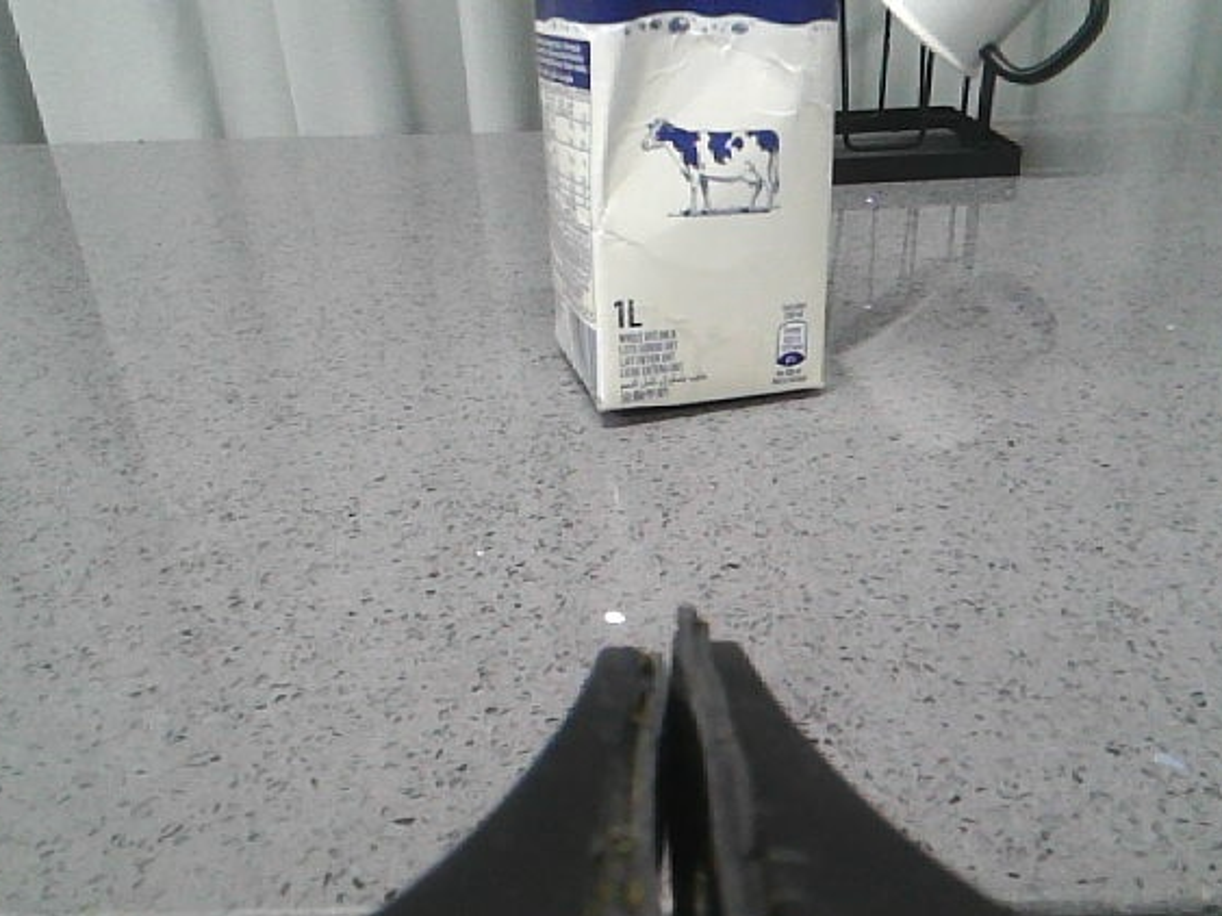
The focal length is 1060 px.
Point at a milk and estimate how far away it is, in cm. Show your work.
Position in the image: (689, 207)
Edge pixels: (550, 206), (832, 206)
Size in the image = 832 - 550 = 282 px
Real size ≈ 8.6 cm
Distance from the camera = focal length × real size / size in the image = 1060 × 8.6 / 282 = 32.3 cm
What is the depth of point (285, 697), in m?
0.22
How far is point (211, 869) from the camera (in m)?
0.18
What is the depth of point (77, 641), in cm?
24.0
